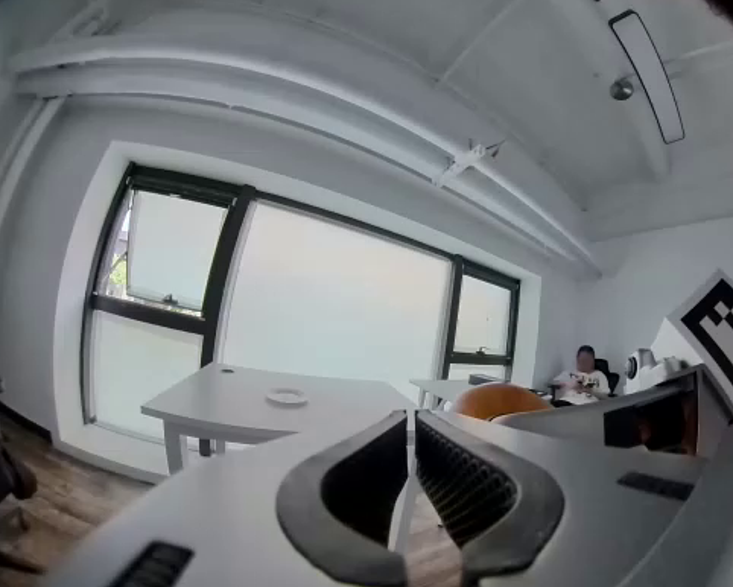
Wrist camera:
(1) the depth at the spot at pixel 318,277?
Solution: about 1.500 m
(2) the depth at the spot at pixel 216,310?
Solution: about 1.236 m
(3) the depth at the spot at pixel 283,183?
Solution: about 1.217 m
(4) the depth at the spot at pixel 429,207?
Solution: about 1.402 m
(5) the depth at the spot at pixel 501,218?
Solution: about 1.438 m
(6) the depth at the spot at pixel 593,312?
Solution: about 1.788 m
